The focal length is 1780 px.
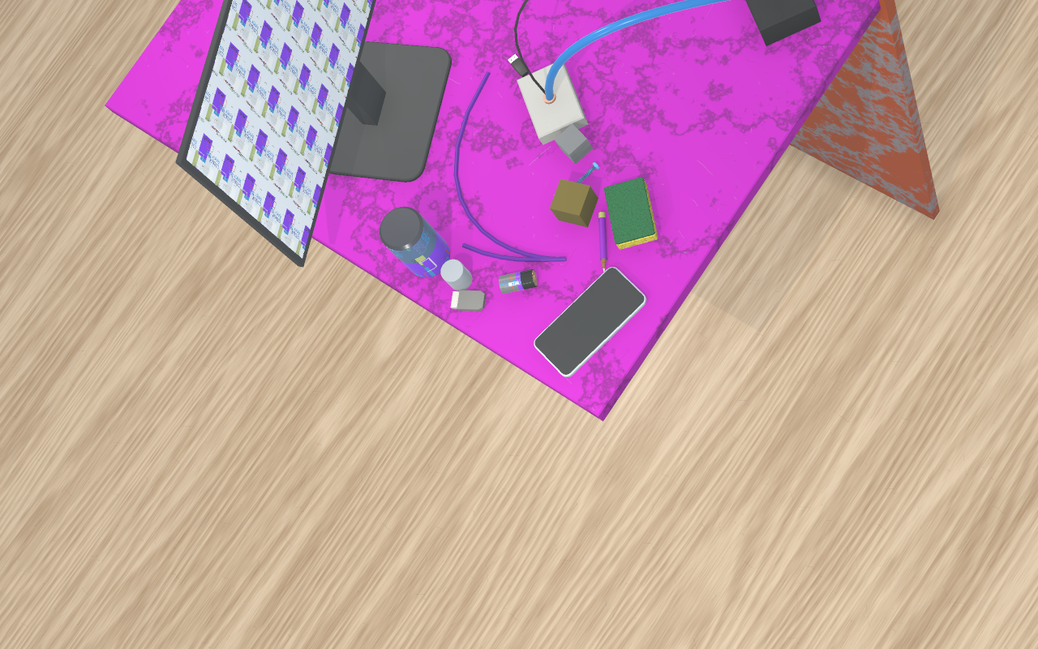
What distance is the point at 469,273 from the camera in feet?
8.420

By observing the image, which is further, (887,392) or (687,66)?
(887,392)

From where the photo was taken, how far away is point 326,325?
3.588 metres

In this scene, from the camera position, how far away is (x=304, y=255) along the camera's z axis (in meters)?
2.502

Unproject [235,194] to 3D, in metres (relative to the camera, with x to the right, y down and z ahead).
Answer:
(-0.366, -0.168, 2.300)

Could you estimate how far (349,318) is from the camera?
3577mm

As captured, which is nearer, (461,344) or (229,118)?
(229,118)

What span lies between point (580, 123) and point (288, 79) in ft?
1.458

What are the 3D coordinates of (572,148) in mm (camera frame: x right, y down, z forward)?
(76, -252, 2552)

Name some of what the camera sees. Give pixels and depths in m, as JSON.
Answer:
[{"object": "cube", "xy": [574, 203], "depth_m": 2.510}, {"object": "cylinder", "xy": [456, 275], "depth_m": 2.536}]

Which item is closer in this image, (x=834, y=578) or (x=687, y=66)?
(x=687, y=66)

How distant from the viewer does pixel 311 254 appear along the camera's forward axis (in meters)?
3.650

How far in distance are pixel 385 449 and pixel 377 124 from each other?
0.948 m

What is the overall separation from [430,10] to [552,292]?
519 millimetres

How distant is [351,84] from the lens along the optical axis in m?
2.570

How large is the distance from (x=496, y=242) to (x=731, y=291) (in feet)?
2.938

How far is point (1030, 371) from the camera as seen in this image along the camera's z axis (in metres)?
3.143

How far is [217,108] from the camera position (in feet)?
7.321
